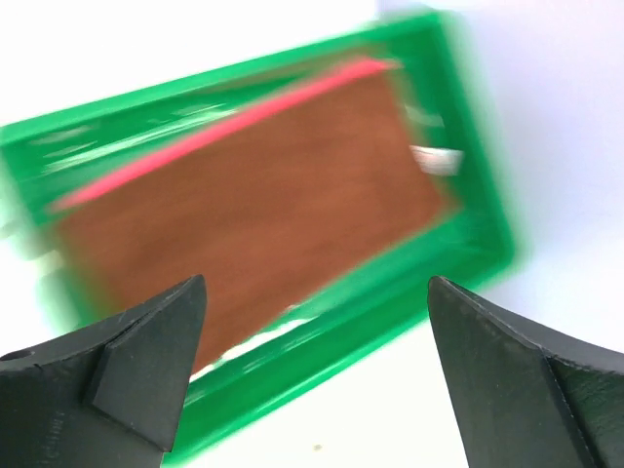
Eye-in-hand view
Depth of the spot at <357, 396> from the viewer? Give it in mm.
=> 377mm
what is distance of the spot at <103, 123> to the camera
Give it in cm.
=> 26.2cm
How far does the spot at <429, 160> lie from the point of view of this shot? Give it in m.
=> 0.359m
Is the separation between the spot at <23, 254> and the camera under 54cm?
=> yes
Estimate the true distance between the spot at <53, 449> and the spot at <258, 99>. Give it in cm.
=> 29.7cm
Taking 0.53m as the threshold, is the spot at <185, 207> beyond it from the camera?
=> no
